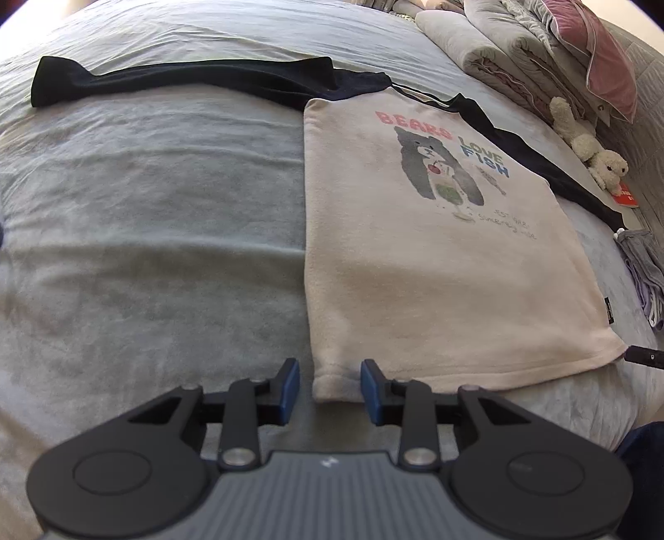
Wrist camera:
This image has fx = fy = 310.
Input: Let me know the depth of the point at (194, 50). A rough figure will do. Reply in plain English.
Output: It's roughly 34cm from the lens.
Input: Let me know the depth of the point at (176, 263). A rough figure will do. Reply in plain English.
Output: It's roughly 17cm from the lens.
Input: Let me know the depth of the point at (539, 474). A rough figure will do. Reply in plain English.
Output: It's roughly 5cm from the lens.
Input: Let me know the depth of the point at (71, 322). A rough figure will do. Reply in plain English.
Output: It's roughly 13cm from the lens.
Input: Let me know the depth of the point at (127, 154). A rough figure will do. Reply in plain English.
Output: It's roughly 20cm from the lens.
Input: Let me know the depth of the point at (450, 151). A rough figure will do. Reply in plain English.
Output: It's roughly 32cm from the lens.
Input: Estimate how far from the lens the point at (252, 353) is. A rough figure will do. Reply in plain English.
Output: It's 16cm away.
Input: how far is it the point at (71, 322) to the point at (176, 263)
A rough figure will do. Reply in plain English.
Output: Roughly 8cm.
